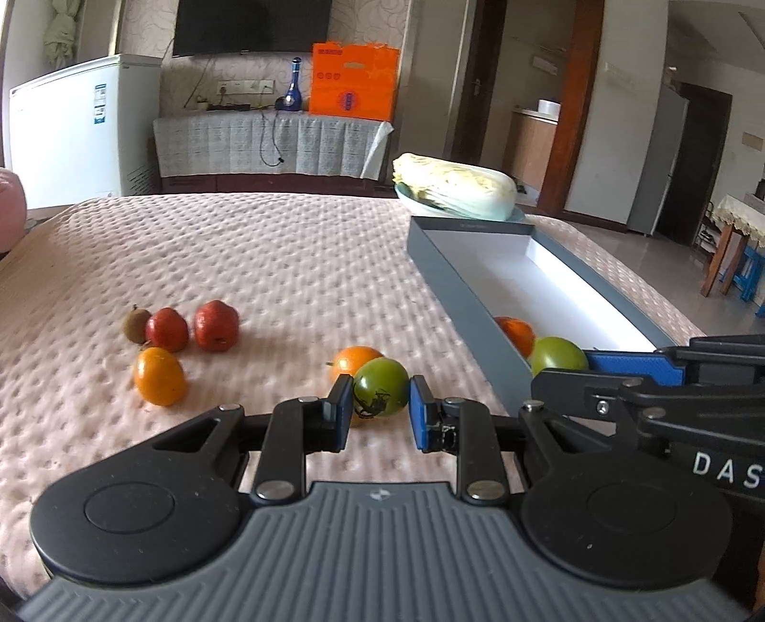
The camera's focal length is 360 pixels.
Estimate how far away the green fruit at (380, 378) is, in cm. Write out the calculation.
Physical span: about 2.6 cm
Edges: (378, 357), (384, 416)
Span in pixels = sqrt((384 - 378)^2 + (416 - 357)^2) = 59 px
Depth = focal length * physical span / span in pixels = 360 * 2.6 / 59 = 15.9 cm
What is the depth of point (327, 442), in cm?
10.5
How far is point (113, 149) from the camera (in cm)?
122.3
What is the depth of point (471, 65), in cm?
185.4
